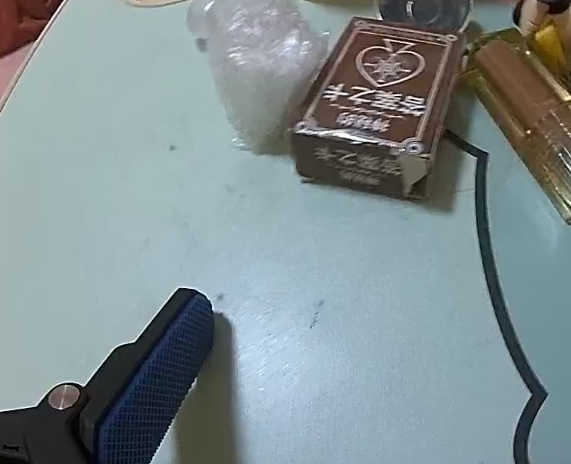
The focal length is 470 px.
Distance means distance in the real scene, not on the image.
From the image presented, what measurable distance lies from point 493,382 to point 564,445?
24 mm

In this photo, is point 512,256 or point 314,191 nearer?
point 512,256

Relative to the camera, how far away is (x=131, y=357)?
0.093 metres

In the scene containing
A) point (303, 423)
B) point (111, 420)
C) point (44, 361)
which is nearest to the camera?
point (111, 420)

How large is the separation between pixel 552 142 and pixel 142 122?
144mm

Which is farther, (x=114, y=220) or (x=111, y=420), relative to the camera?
(x=114, y=220)

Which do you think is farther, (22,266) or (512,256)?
(22,266)

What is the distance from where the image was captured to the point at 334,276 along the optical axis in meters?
0.126

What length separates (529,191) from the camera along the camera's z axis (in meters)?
0.124

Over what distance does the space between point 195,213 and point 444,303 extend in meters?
0.079

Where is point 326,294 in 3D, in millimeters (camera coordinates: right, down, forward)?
(11, 17, 124)

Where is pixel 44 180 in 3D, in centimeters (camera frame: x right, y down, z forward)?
(-9.8, -1.6, 17.1)

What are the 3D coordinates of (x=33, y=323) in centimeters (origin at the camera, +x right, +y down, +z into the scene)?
(-8.6, 3.2, 14.1)

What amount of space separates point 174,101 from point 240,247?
0.072 meters

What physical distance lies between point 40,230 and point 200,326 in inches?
3.32

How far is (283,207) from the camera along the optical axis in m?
0.141

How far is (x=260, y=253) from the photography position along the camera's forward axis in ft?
0.442

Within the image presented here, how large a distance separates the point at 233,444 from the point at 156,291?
0.162ft

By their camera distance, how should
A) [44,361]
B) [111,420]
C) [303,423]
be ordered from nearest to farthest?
[111,420], [303,423], [44,361]

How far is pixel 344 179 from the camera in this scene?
0.444 feet

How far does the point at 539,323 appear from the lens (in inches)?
4.18

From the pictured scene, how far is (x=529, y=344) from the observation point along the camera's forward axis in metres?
0.104

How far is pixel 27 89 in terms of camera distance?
205 millimetres
